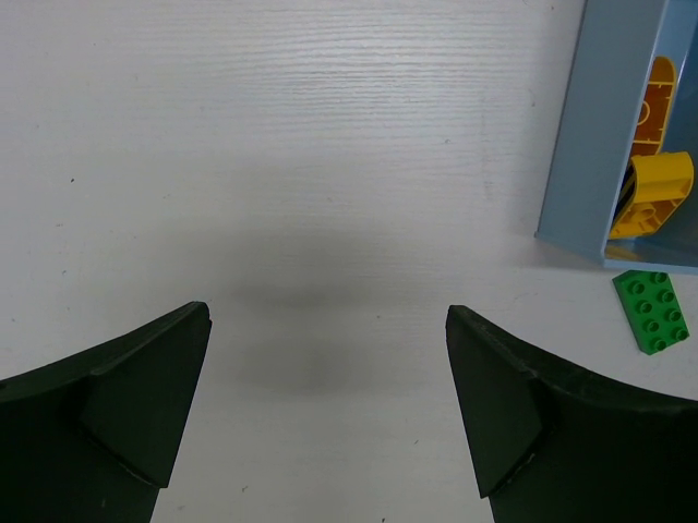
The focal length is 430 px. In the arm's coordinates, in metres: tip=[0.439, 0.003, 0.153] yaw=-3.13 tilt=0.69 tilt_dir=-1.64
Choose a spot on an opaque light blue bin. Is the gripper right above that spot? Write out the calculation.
Opaque light blue bin: pixel (624, 33)
Going straight down, the gripper lands at: (320, 248)
Error right in the picture ≈ 0.154 m
Error up in the picture ≈ 0.119 m
Picture right, in the arm's axes = (cos(yaw), sin(yaw)) = (cos(-3.13), sin(-3.13)) = (-1.000, -0.012)
Picture up, in the arm's axes = (-sin(yaw), cos(yaw)) = (0.012, -1.000)
Move = error right · picture right + error up · picture up = 0.154 · (-1.000, -0.012) + 0.119 · (0.012, -1.000) = (-0.153, -0.121) m
Target = tip + move = (0.439, 0.003) + (-0.153, -0.121) = (0.286, -0.118) m
Length of the move = √((-0.153)² + (-0.121)²) = 0.195 m
Lined up (within 0.02 m)? 0.195 ≥ 0.02, so no
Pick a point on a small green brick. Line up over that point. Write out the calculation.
Small green brick: pixel (646, 293)
Going straight down, the gripper lands at: (320, 248)
Error right in the picture ≈ 0.224 m
Error up in the picture ≈ -0.032 m
Picture right, in the arm's axes = (cos(yaw), sin(yaw)) = (cos(-3.13), sin(-3.13)) = (-1.000, -0.012)
Picture up, in the arm's axes = (-sin(yaw), cos(yaw)) = (0.012, -1.000)
Move = error right · picture right + error up · picture up = 0.224 · (-1.000, -0.012) + (-0.032) · (0.012, -1.000) = (-0.224, 0.029) m
Target = tip + move = (0.439, 0.003) + (-0.224, 0.029) = (0.215, 0.032) m
Length of the move = √((-0.224)² + 0.029²) = 0.226 m
Lined up before moving (within 0.02 m)? 0.226 ≥ 0.02, so no
